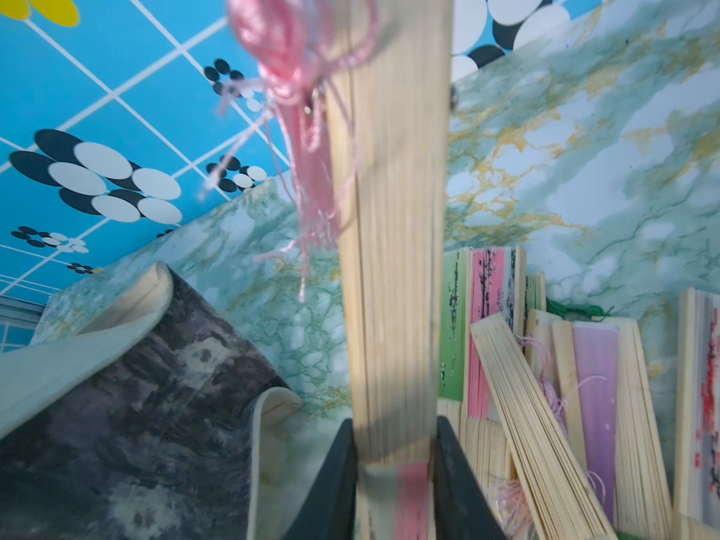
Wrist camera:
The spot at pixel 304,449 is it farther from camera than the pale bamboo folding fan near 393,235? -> yes
